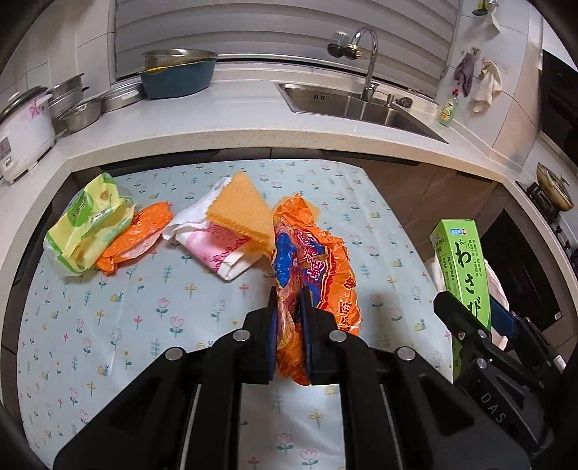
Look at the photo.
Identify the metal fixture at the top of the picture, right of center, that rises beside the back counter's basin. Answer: It is a curved metal kitchen faucet.
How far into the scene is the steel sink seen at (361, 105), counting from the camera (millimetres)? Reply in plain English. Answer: The estimated depth of the steel sink seen at (361, 105) from the camera is 805 mm.
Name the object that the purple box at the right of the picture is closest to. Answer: The box there is green, not purple.
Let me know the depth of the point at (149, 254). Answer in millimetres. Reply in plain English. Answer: Measured from the camera, the point at (149, 254) is 260 mm away.
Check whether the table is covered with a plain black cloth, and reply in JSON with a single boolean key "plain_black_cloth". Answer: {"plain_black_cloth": false}
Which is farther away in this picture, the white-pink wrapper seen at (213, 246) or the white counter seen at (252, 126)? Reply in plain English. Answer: Comparing the white-pink wrapper seen at (213, 246) with the white counter seen at (252, 126), the object at greater depth is the white counter.
